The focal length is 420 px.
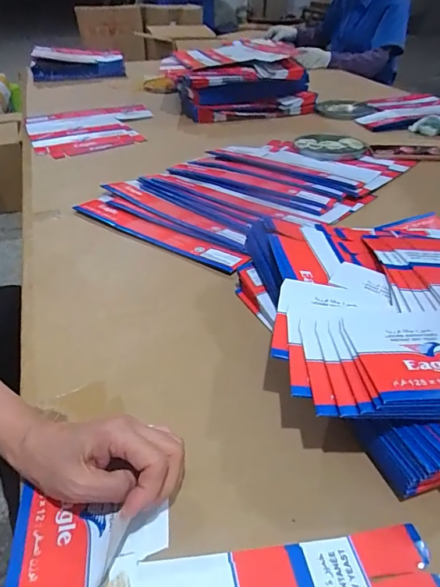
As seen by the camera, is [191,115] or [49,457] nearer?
[49,457]

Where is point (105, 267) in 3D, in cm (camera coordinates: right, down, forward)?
(-17.0, -3.9, 62.5)

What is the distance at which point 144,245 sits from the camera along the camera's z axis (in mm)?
659

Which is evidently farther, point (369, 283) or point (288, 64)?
point (288, 64)

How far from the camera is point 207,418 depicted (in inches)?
15.93

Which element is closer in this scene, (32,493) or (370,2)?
(32,493)

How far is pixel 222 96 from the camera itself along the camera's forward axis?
1.145 meters

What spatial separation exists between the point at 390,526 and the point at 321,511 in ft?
0.167

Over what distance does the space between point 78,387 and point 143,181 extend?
1.585 ft

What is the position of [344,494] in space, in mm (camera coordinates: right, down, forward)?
(101, 163, 342)

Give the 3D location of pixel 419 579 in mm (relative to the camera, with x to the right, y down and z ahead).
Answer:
(138, 197, 291)

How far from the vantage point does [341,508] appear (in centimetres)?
33.3

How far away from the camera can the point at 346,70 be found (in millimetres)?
1648

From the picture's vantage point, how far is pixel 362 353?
361mm

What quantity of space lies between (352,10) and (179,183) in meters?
1.498

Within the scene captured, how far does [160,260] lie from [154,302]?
0.347ft

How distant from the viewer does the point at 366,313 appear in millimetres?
418

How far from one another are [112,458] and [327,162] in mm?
789

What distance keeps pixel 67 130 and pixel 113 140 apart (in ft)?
0.469

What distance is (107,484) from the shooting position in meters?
0.305

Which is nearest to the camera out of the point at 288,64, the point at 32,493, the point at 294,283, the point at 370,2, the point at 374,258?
the point at 32,493

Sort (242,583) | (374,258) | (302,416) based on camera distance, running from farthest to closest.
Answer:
(374,258) → (302,416) → (242,583)

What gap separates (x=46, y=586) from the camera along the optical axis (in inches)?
11.32
